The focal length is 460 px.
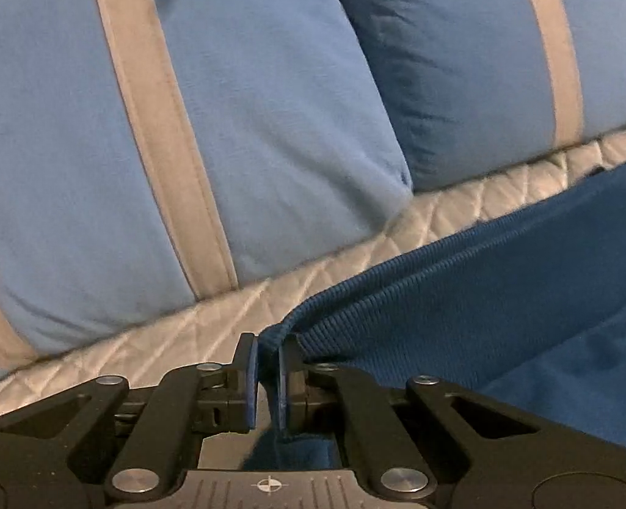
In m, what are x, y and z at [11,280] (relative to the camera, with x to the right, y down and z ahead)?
(-0.236, 0.023, 0.293)

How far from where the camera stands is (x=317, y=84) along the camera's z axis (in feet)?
1.098

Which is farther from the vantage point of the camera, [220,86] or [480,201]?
[480,201]

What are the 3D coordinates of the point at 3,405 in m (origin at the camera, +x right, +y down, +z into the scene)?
(-0.282, 0.145, 0.322)

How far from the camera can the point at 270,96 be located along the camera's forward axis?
0.323m

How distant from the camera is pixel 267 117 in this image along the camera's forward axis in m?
0.325

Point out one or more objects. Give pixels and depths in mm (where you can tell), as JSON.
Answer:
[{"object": "quilted grey bed cover", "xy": [399, 228], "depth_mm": 398}, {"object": "dark blue sweatshirt", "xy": [609, 323]}]

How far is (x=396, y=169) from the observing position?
0.378 metres

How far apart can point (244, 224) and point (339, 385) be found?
266 millimetres

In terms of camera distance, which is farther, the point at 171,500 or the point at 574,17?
the point at 574,17

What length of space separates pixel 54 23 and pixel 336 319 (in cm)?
30.3

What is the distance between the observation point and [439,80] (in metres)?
0.362

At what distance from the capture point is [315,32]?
13.07 inches

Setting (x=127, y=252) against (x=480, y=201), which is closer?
(x=127, y=252)

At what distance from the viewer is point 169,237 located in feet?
1.091

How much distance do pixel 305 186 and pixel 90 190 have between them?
167 mm

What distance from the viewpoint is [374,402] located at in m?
0.086

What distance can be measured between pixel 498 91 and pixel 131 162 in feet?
1.070
